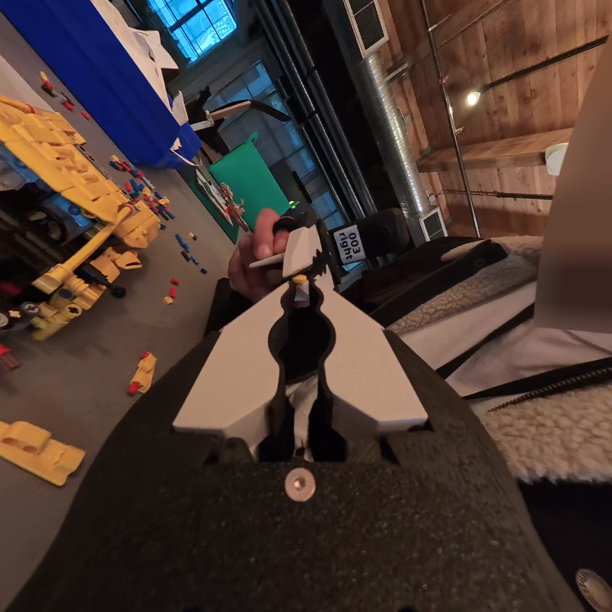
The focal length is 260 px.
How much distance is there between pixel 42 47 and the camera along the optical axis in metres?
0.35

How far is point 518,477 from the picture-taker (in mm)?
139

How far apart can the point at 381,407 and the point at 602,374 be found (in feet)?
0.64

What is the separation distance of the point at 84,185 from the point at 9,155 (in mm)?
45

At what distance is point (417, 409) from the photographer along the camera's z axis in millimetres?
68

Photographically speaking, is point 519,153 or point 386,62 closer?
point 519,153

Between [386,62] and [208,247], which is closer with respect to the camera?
[208,247]

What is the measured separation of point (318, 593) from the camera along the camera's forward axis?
0.124ft

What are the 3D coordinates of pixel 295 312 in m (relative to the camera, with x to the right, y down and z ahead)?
(-0.017, 0.010, 0.405)

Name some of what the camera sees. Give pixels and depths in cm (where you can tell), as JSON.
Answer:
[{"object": "blue bin", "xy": [89, 76], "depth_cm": 36.6}, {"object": "half-built yellow car", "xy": [66, 205]}]

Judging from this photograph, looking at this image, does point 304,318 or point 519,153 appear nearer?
point 304,318

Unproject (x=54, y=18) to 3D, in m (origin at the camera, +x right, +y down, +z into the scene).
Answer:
(-0.328, -0.376, 0.335)

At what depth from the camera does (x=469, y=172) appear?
3.55 m

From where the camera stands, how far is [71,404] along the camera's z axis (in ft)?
0.46

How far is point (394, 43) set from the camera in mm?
3362

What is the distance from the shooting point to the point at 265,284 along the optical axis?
24.9cm

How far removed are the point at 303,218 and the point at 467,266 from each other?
0.654 feet

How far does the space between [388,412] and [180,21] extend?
24.285ft
